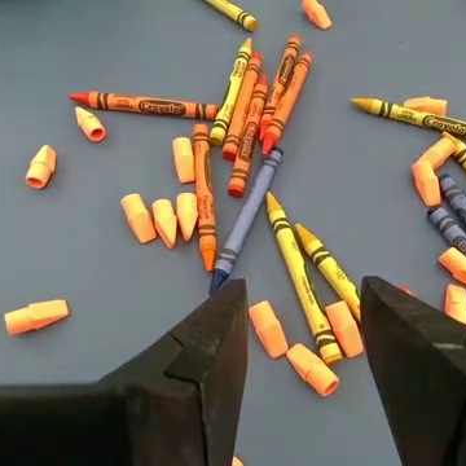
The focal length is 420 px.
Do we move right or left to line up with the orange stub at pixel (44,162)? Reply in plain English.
From what I can see, left.
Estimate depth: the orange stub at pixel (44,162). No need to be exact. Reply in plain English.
0.23 m from the camera.
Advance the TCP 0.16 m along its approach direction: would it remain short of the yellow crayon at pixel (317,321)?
No
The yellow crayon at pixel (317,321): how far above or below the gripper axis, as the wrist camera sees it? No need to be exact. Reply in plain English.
A correction of 0.05 m down.
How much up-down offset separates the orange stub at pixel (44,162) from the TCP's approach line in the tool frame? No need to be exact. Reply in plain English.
The orange stub at pixel (44,162) is 0.01 m up.
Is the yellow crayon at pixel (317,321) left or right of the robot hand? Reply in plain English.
The answer is right.
